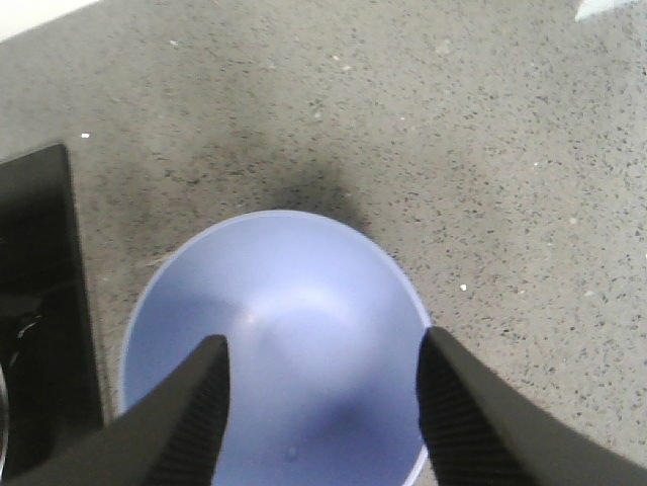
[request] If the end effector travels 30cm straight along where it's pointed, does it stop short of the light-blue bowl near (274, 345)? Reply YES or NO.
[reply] NO.
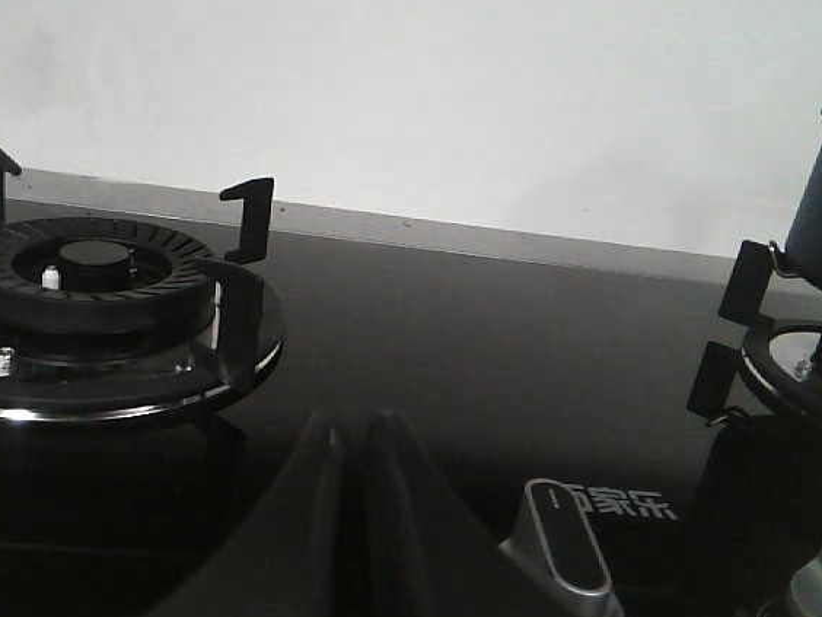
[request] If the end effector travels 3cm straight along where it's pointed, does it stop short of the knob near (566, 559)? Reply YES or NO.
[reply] YES.
